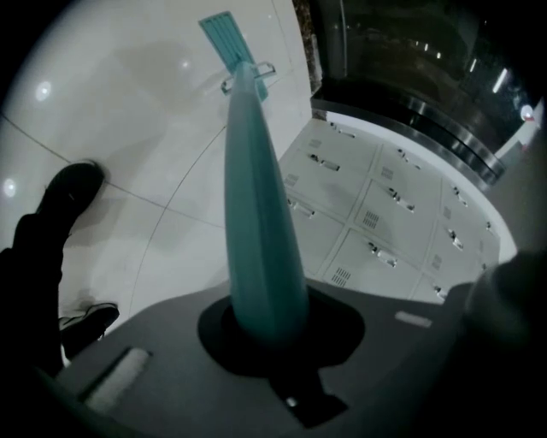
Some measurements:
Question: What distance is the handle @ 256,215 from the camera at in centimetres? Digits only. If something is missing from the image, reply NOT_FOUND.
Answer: 7.8

